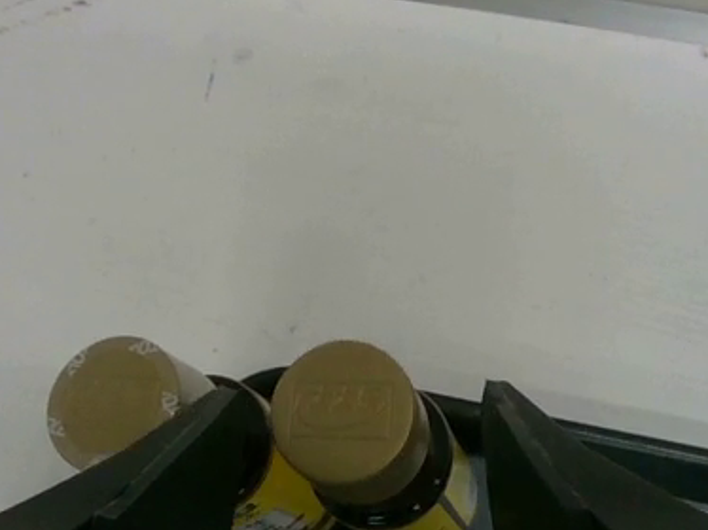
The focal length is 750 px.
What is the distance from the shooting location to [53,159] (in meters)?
0.365

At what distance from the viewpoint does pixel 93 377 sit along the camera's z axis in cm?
14.8

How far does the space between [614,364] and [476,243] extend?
74 millimetres

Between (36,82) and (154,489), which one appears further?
(36,82)

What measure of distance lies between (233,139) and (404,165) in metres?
0.082

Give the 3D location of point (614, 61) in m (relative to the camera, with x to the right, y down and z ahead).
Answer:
(0.118, -0.092, 0.336)

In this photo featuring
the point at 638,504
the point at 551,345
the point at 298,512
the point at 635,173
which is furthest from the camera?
the point at 635,173

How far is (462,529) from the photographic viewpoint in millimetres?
245

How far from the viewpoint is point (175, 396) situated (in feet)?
0.472

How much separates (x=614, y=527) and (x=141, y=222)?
299 millimetres

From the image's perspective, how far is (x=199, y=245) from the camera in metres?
0.333

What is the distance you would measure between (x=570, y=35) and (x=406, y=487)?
255mm

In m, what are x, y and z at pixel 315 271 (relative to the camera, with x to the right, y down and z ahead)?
(-0.016, 0.003, 0.318)

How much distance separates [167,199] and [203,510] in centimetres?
24.4

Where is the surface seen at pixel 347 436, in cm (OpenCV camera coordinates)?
(-0.1, 3.1, 13.5)

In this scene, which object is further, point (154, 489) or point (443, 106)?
point (443, 106)

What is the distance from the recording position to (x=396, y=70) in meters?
0.352

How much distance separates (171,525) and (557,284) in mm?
226

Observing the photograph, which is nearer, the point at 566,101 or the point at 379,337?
the point at 379,337

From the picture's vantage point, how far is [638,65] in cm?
33.3

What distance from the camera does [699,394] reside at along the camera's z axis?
10.71 inches

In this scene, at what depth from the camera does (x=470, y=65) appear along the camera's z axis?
34.7cm

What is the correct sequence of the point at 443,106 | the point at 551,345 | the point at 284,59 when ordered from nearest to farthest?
the point at 551,345 < the point at 443,106 < the point at 284,59
